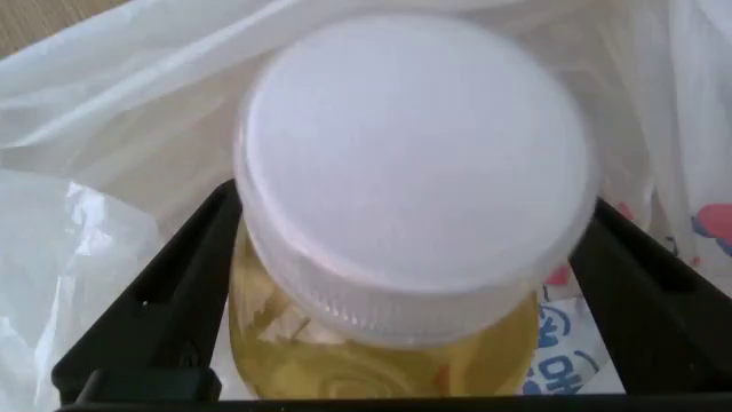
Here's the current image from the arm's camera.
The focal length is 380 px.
How far is the surface at [22, 41] from me, looking through this camera?
234 millimetres
i need the depth for the surface at [30, 62]
227 millimetres
quick q: the surface at [76, 128] farther from cam than the surface at [26, 20]? Answer yes or no.
No
